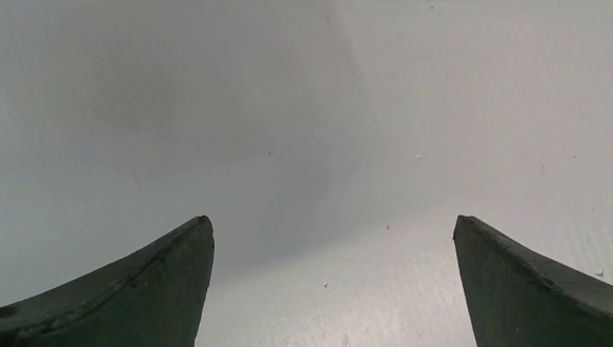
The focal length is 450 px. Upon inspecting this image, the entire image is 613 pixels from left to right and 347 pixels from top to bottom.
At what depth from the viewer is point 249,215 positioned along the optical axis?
0.635 ft

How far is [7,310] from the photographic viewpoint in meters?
0.081

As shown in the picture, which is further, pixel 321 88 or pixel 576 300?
pixel 321 88

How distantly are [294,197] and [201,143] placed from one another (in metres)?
0.045

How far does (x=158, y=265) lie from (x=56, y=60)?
0.389ft

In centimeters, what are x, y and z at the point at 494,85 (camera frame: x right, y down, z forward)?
(9.1, -4.2, 21.2)

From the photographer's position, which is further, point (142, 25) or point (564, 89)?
point (564, 89)

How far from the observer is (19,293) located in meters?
0.181

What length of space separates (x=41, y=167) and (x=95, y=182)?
20 millimetres

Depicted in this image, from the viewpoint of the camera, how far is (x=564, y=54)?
21.8cm

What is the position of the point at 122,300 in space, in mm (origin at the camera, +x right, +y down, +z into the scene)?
(-35, 24, 89)

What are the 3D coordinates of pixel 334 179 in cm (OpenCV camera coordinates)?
(1.3, 0.3, 19.9)

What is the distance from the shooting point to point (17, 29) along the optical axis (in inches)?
7.08

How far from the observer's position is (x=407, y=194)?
0.671 ft

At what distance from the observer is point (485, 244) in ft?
0.383

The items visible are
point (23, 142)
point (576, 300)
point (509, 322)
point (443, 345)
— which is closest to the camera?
point (576, 300)

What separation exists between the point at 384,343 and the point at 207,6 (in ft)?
0.544

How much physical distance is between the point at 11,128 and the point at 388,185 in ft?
0.503

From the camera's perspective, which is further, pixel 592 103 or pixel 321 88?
pixel 592 103

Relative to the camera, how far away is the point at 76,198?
18.3cm

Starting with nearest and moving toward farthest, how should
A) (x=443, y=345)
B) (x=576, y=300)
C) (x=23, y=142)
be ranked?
1. (x=576, y=300)
2. (x=23, y=142)
3. (x=443, y=345)

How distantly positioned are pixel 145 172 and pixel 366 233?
9.7 cm

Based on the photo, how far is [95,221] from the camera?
184 mm
